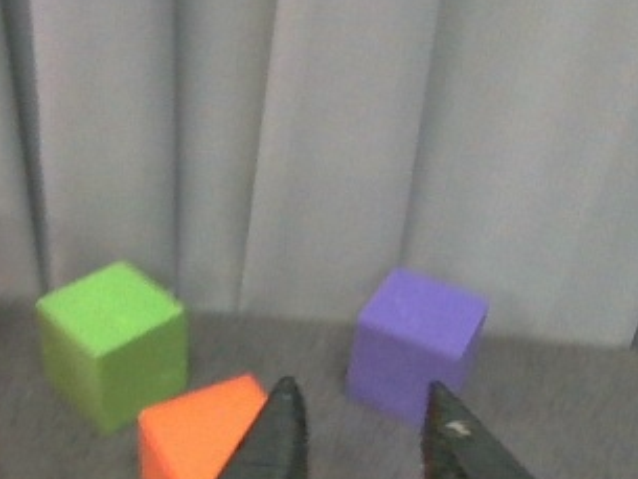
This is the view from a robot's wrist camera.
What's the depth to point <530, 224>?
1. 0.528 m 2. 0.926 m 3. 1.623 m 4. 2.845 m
1.
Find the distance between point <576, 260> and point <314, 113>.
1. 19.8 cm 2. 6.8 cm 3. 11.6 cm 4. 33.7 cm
1.
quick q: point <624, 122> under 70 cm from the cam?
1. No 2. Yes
2.
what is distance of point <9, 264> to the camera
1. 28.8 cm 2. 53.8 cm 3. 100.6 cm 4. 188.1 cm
2.
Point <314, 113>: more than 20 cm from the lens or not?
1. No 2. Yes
2.
